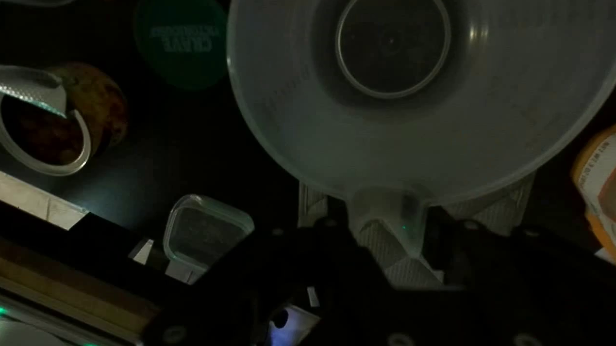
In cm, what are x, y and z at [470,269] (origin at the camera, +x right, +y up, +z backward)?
(4.5, -2.7, -9.8)

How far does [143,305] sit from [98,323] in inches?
2.39

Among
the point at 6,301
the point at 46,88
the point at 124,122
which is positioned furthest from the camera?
the point at 6,301

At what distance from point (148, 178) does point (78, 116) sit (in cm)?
9.6

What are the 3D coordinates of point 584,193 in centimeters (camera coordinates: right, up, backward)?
(23.7, -1.8, -30.4)

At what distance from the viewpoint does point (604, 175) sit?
276 millimetres

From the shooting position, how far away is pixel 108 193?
382 mm

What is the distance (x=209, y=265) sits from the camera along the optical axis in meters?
0.404

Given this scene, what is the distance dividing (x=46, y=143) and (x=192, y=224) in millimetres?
149

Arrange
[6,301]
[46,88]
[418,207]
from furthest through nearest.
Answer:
[6,301], [46,88], [418,207]

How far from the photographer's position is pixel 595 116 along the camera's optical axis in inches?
11.48

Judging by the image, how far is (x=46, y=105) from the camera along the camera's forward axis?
0.861 ft

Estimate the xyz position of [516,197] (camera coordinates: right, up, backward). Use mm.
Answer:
(188, -22, -320)

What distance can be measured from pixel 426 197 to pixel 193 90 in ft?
0.784

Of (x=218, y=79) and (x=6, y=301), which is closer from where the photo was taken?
(x=218, y=79)

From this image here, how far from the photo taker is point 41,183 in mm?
389

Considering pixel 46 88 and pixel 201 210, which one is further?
pixel 201 210

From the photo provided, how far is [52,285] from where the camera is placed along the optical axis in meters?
0.511

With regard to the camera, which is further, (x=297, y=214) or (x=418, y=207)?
(x=297, y=214)

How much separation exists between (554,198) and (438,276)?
0.428 ft

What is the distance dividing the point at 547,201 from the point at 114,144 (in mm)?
410

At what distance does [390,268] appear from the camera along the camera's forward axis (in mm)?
371

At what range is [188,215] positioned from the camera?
0.376 m
